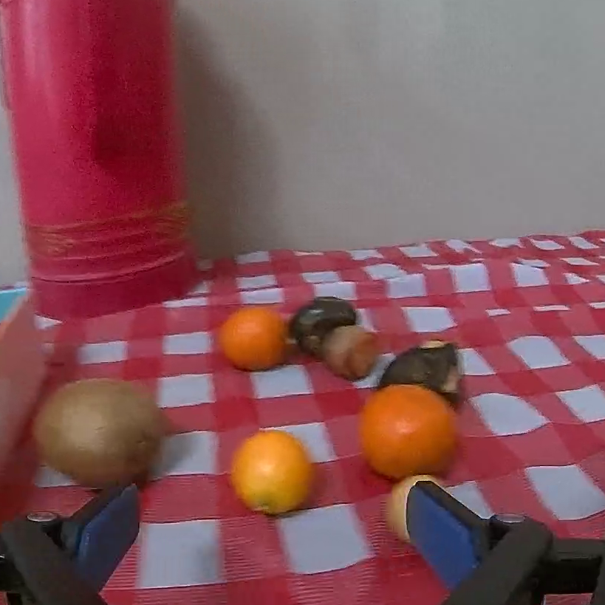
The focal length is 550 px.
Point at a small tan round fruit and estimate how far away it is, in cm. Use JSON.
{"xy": [99, 432], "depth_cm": 22.3}
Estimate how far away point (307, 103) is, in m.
0.522
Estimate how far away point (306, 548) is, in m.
0.204
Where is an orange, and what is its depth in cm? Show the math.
Pixel: (407, 425)
Opposite edges: (359, 432), (456, 432)
Span in the image = 456 - 359 = 97 px
Physical span ≈ 4.2 cm
Distance = focal length * physical span / span in the image = 550 * 4.2 / 97 = 23.8 cm
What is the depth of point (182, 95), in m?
0.504
